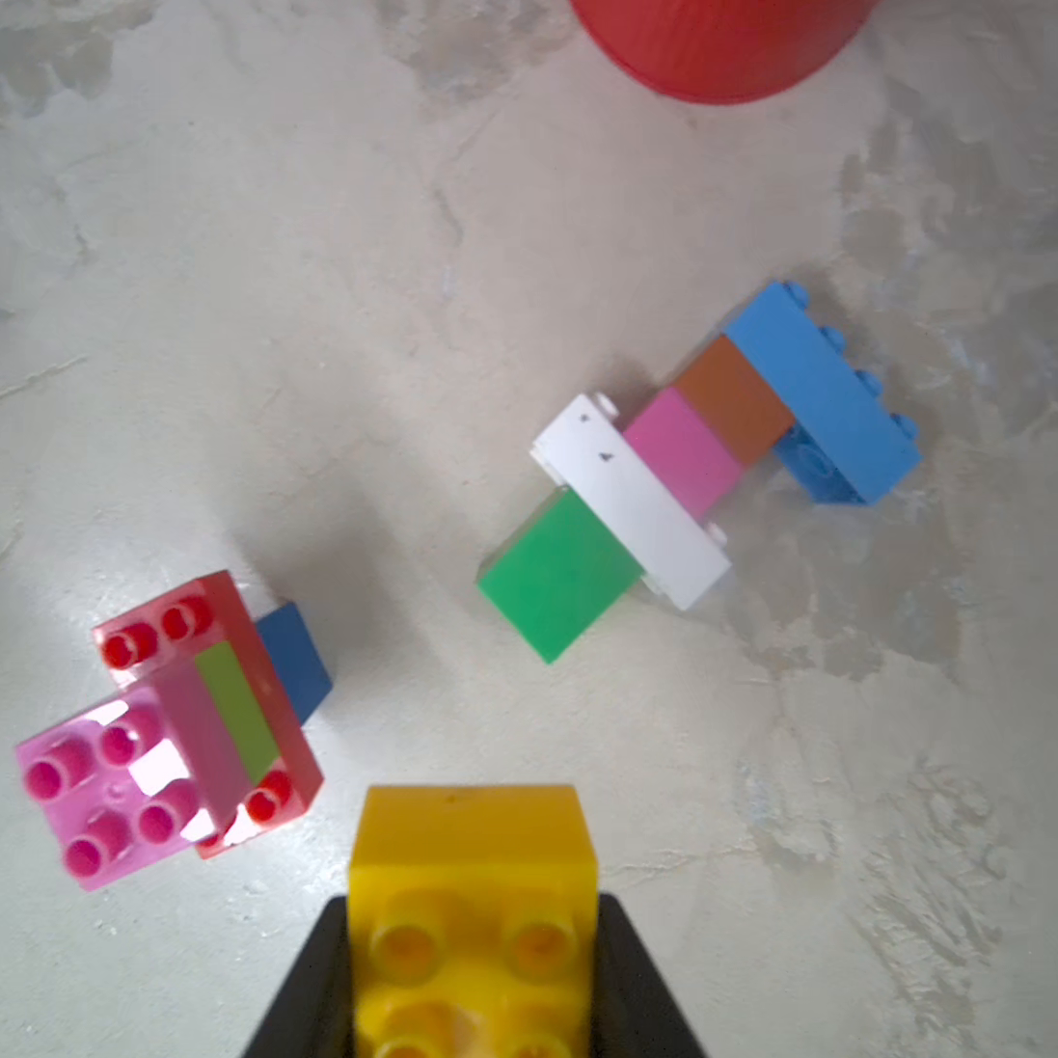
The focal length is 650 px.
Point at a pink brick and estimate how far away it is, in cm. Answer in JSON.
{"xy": [671, 440], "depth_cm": 18.5}
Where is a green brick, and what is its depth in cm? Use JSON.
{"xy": [556, 581], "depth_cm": 18.9}
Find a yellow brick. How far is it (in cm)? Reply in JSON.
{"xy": [472, 881], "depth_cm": 8.0}
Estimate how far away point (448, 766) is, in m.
0.230
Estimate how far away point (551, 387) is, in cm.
21.5
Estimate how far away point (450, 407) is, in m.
0.216
